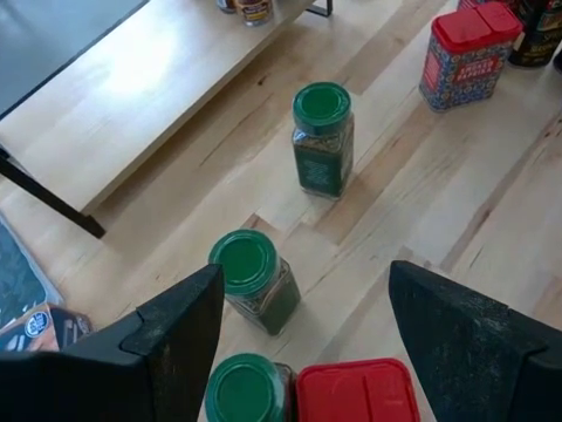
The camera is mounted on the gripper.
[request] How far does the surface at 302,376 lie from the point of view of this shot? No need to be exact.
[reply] 224 mm
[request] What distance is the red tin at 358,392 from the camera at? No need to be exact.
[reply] 215 mm
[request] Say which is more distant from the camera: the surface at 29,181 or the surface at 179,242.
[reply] The surface at 179,242
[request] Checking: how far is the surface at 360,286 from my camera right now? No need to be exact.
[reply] 326 mm
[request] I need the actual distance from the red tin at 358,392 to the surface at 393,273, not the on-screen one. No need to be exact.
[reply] 141 mm
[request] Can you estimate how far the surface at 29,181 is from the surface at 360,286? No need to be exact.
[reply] 285 mm
